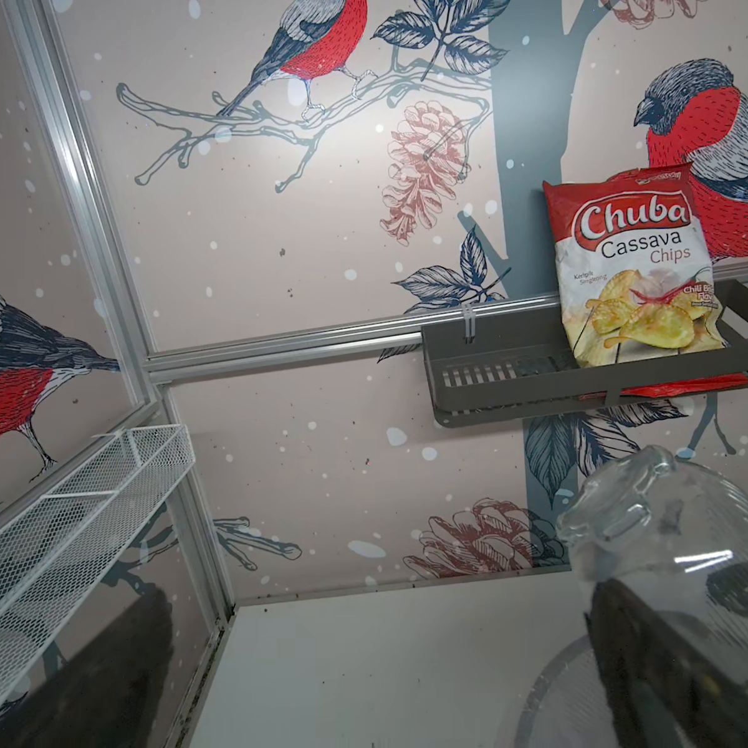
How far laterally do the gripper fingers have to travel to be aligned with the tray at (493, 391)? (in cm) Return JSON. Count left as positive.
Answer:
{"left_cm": -13.5}
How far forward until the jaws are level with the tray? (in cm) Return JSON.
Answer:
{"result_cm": 34.2}
